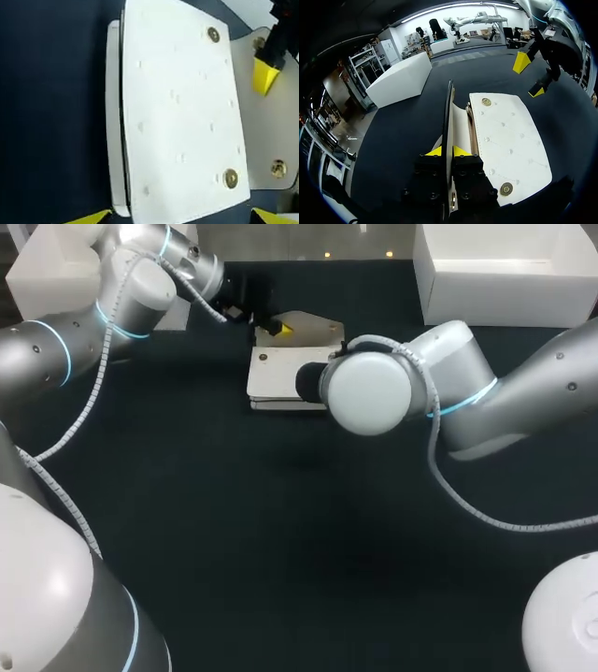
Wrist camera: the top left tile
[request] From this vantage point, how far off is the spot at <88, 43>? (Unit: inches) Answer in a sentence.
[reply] The estimated depth of the spot at <88, 43> from the camera is 7.6 inches.
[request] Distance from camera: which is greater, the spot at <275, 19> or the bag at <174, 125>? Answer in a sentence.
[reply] Ranking the spot at <275, 19> and the bag at <174, 125> by depth, the farther comes out as the spot at <275, 19>.
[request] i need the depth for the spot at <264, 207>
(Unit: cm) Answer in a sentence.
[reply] In camera coordinates, the spot at <264, 207> has a depth of 47.0 centimetres.
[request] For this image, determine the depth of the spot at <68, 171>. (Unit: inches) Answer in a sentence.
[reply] The distance from the camera to the spot at <68, 171> is 6.4 inches.
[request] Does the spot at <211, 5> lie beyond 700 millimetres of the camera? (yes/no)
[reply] No
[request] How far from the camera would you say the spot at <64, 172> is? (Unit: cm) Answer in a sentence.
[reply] The spot at <64, 172> lies at roughly 16.1 centimetres from the camera.
